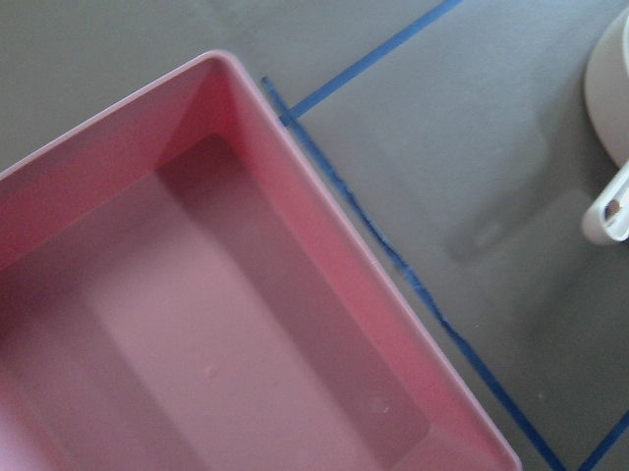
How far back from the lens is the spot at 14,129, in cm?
approximately 34.3 cm
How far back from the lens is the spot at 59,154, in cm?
approximately 26.2 cm
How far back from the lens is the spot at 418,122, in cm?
approximately 40.3 cm
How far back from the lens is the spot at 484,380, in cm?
approximately 38.6 cm
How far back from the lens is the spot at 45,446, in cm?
approximately 30.9 cm
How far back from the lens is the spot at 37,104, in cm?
approximately 34.8 cm
